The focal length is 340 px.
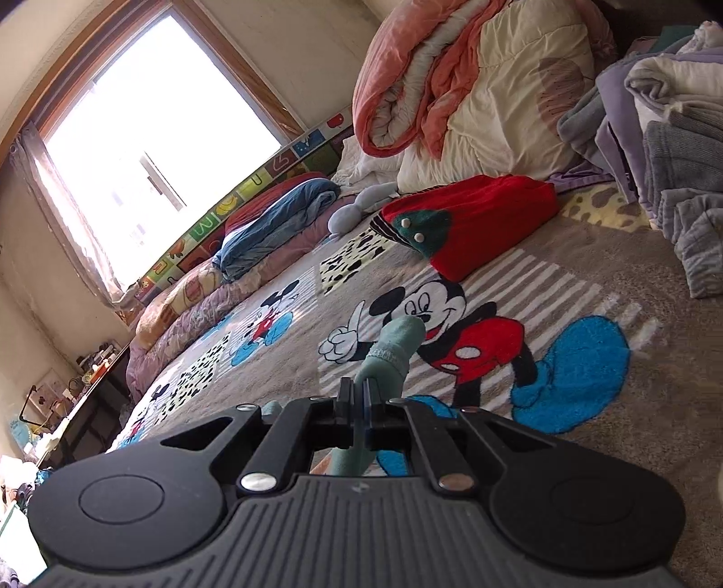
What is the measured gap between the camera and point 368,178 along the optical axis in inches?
46.78

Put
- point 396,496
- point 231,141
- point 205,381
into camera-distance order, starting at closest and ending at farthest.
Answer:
point 396,496 → point 205,381 → point 231,141

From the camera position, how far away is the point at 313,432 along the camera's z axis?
3.62 inches

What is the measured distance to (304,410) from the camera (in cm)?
9.2

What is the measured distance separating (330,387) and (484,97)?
564 millimetres

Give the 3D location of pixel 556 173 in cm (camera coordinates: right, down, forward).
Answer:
(30.3, -20.2, 42.3)

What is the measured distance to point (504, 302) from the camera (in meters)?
0.32

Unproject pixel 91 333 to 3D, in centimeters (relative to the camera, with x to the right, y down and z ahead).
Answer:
(-182.6, 19.4, 177.4)

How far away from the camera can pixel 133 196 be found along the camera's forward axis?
159.1 centimetres

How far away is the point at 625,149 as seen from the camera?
0.22 m

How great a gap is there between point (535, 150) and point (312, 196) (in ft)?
3.15

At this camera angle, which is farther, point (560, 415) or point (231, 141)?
point (231, 141)

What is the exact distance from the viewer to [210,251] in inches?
66.22

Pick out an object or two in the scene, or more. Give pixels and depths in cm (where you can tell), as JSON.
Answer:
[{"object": "red garment", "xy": [475, 213], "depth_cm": 41.0}, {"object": "blanket", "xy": [614, 429], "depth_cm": 14.7}, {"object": "sleeve cuff", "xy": [393, 351]}]

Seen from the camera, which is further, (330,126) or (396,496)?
(330,126)

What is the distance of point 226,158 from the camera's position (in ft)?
5.45

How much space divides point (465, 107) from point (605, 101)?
15.20 inches

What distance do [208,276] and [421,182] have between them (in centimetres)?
100.8
